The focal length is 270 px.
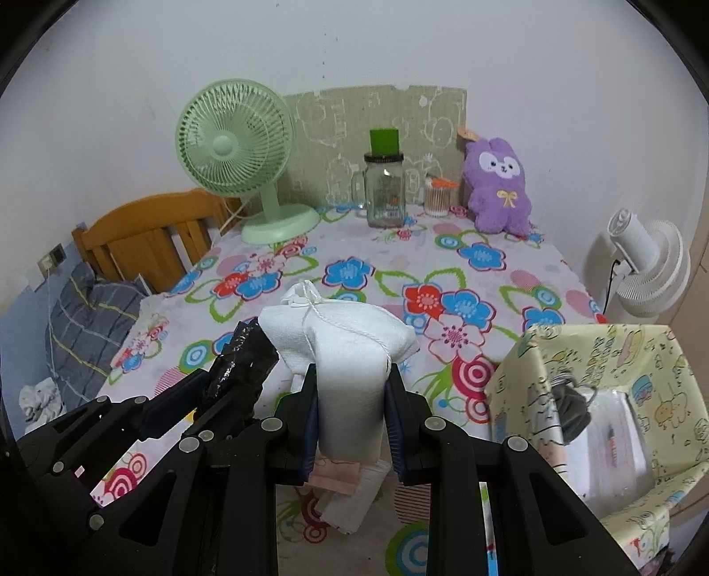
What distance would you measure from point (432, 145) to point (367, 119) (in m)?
0.149

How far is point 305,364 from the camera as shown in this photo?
0.123 meters

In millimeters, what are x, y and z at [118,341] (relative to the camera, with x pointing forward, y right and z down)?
(600, -711, 116)

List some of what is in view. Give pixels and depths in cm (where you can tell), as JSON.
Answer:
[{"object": "yellow cartoon-print box", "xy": [671, 376]}, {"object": "green lid", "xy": [384, 142], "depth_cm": 40.3}, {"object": "cotton-swab cup", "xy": [437, 197], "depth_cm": 49.9}, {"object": "grey glove", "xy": [572, 412], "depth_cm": 13.4}, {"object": "green fan", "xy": [239, 146], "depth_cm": 34.0}, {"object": "white fan", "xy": [647, 266]}]

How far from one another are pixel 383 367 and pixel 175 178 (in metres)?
0.794

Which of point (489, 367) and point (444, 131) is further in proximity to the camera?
point (444, 131)

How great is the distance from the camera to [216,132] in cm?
31.8

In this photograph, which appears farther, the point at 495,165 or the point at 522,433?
the point at 495,165

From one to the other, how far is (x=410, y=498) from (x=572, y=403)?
13.7 cm

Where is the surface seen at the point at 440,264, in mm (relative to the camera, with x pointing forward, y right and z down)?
(390, 131, -58)

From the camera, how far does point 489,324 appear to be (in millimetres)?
288

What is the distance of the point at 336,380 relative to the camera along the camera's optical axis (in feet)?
0.328

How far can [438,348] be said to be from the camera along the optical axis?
0.271 metres

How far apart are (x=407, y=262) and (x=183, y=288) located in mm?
379

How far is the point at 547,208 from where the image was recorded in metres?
0.529

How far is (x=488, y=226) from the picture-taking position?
1.463 feet

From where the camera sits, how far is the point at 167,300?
15.36 inches
